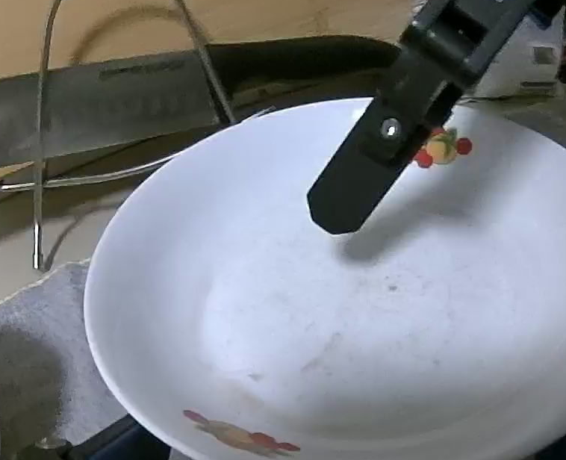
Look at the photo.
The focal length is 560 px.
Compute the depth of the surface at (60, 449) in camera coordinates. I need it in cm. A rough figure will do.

10 centimeters

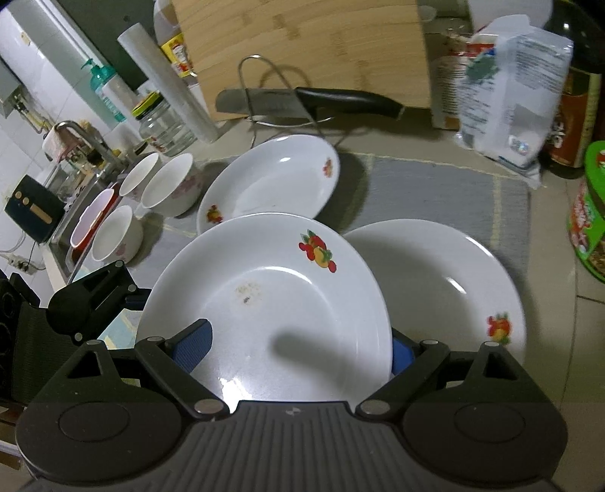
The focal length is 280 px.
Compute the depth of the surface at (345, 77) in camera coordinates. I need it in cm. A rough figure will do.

26 centimeters

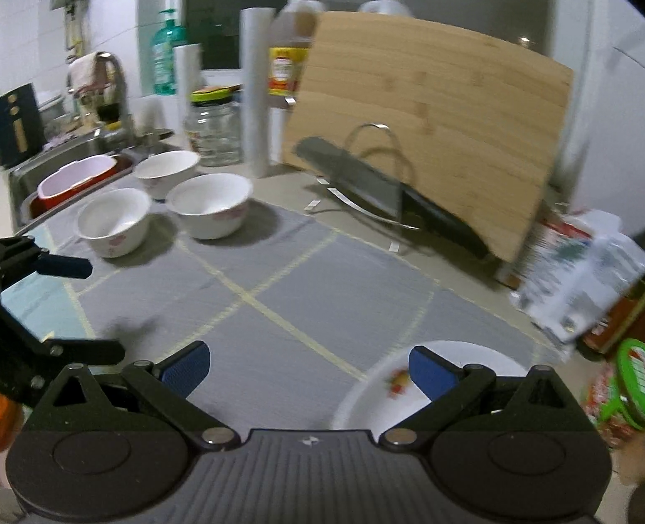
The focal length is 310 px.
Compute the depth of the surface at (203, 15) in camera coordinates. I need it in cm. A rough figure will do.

63 centimeters

